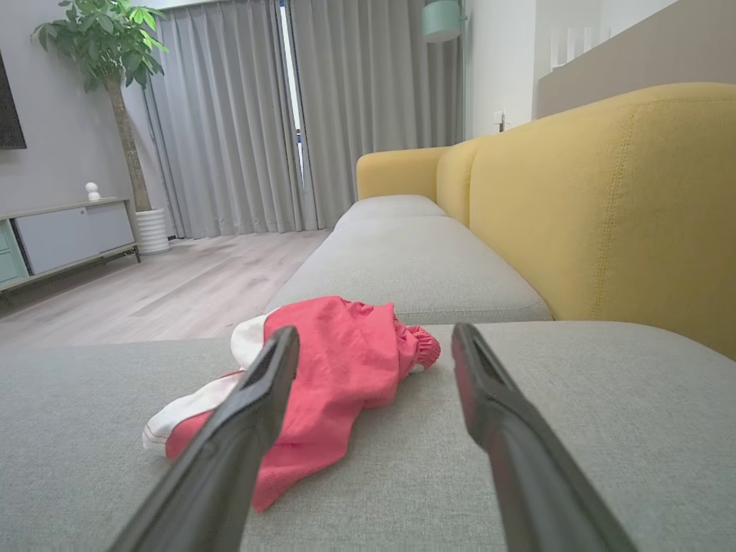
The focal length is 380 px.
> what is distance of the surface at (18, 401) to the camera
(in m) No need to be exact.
about 0.4 metres
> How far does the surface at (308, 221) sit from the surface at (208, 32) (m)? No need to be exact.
about 1.8 metres
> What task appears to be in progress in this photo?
A gripper appears to be about to pick up an item of clothing from a sofa.
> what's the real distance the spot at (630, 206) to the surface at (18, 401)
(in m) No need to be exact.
about 0.8 metres
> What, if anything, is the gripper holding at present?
It does not appear to be holding anything.
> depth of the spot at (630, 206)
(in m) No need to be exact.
about 0.6 metres
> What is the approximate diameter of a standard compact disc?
A standard compact disc is approximately 12 centimetres in diameter.
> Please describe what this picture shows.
The picture shows a two-fingered gripper above a grey and yellow sofa with a red and white garment lying on it, in a room with grey curtains, a potted plant and a low cabinet.
